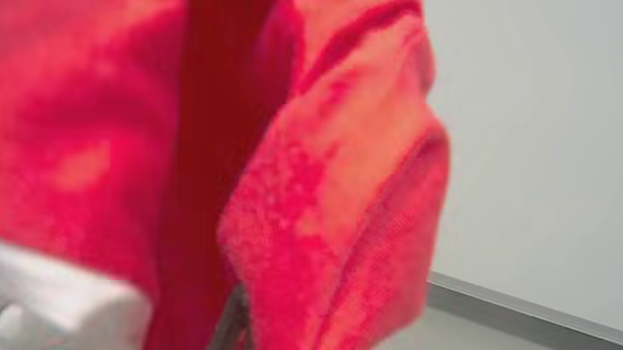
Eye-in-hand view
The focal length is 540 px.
Q1. What's the depth of point (598, 240) in this frame? A rough figure will do.
A1. 56 centimeters

Q2. how far apart point (445, 258) and point (598, 240)
A rough figure will do.
A2. 16 centimeters

Q3. If I drew a straight line from point (523, 315) to point (447, 0), how long would it be? A rough figure will do.
A3. 36 centimeters

Q4. What's the distance to point (447, 0) from the camera position? A rough figure will do.
A4. 52 centimeters

